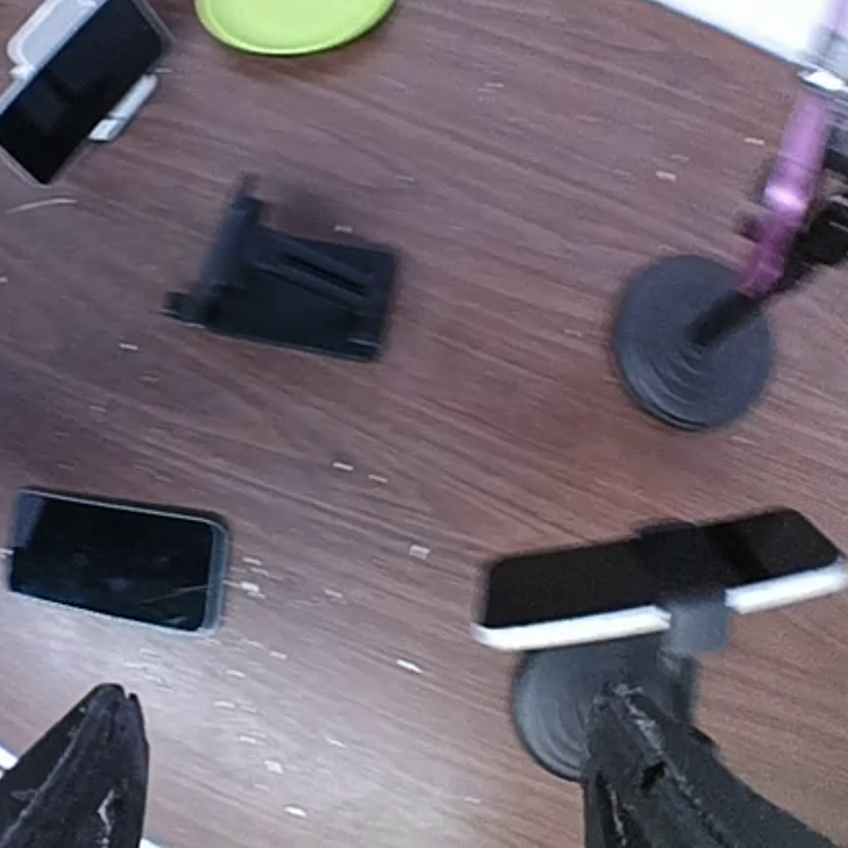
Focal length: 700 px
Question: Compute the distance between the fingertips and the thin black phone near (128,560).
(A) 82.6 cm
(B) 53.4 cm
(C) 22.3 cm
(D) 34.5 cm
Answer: D

